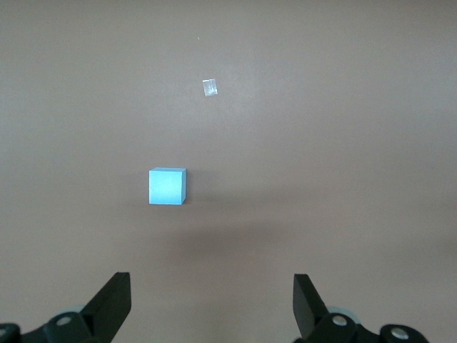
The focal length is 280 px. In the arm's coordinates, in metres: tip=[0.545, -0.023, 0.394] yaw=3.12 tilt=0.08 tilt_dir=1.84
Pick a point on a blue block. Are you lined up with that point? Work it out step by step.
Blue block: pixel (168, 186)
Going straight down, the gripper lands at: (221, 173)
Error right in the picture ≈ -0.095 m
Error up in the picture ≈ -0.011 m
Picture right, in the arm's axes = (cos(yaw), sin(yaw)) = (cos(3.12), sin(3.12)) = (-1.000, 0.022)
Picture up, in the arm's axes = (-sin(yaw), cos(yaw)) = (-0.022, -1.000)
Move = error right * picture right + error up * picture up = -0.095 * (-1.000, 0.022) + (-0.011) * (-0.022, -1.000) = (0.095, 0.009) m
Goal = tip + move = (0.545, -0.023) + (0.095, 0.009) = (0.640, -0.014) m
Distance to move = sqrt(0.095^2 + 0.009^2) = 0.095 m
Lined up (within 0.02 m)? 0.095 >= 0.02, so no
